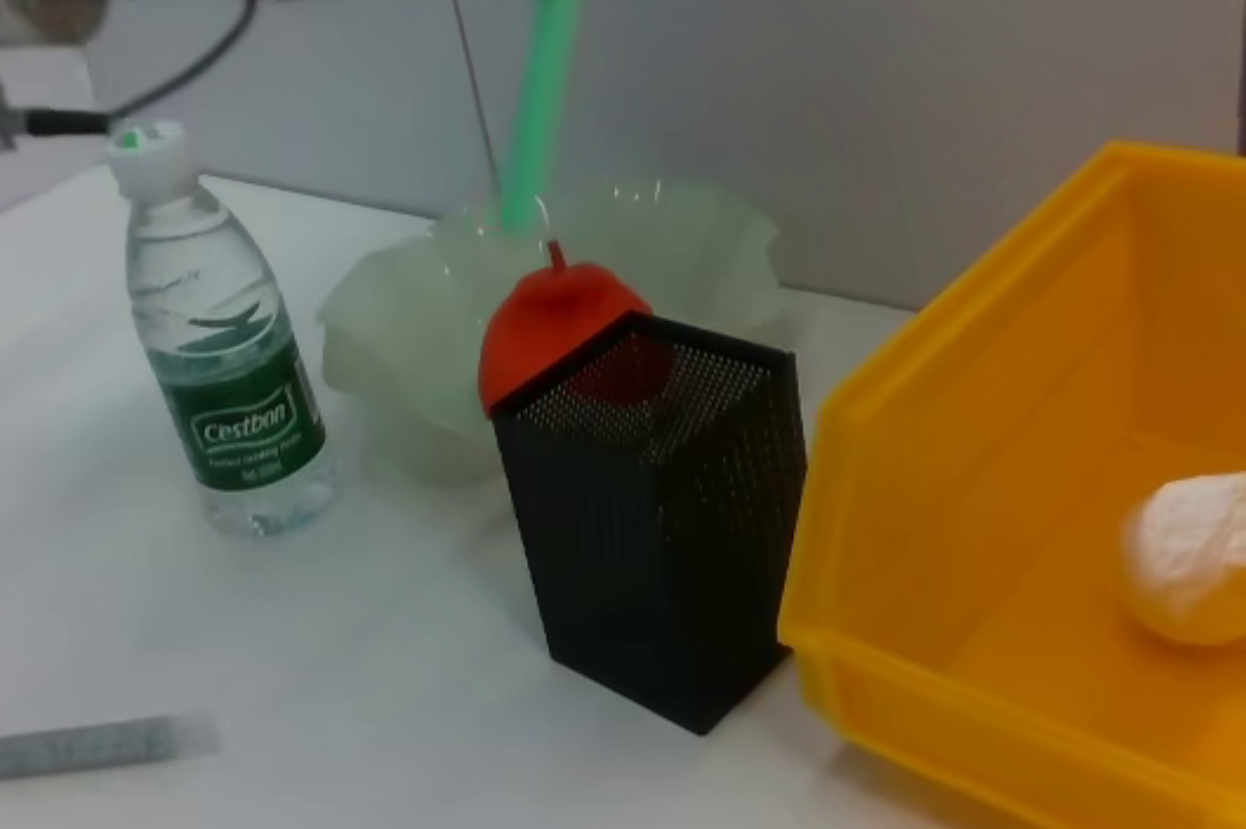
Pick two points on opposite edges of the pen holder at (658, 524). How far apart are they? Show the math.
True size ≈ 12.9 cm
Opposite edges: (622, 695), (662, 318)
Size in pixels = √((662 − 622)² + (695 − 318)²) = 379 px
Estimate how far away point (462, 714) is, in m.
0.502
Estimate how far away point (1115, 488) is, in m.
0.529
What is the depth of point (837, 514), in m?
0.408
